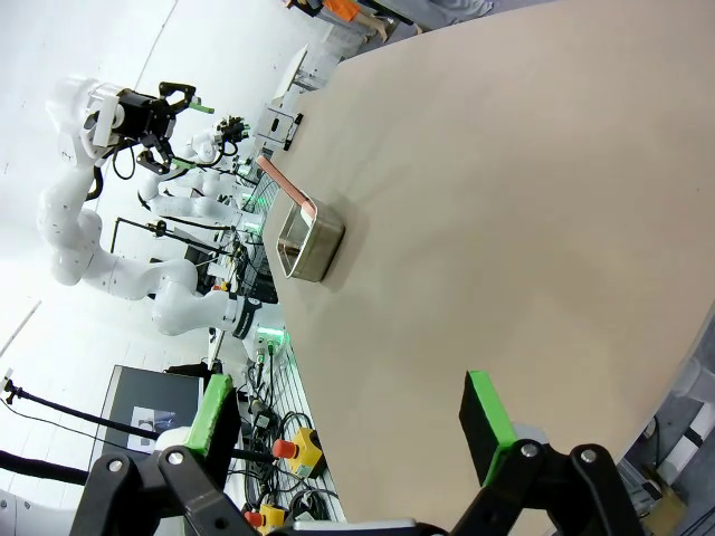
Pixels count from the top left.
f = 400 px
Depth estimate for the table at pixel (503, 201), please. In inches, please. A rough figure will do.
About 13 in from the camera.

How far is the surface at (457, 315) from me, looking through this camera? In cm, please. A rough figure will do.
Estimated at 35 cm.

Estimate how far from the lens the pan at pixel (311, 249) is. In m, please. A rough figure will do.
Its depth is about 0.62 m.

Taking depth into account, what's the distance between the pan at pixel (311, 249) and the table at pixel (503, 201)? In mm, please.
About 344 mm apart.

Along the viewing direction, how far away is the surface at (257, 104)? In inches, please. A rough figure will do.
Depth: 173 in.

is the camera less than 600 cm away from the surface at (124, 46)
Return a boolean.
true

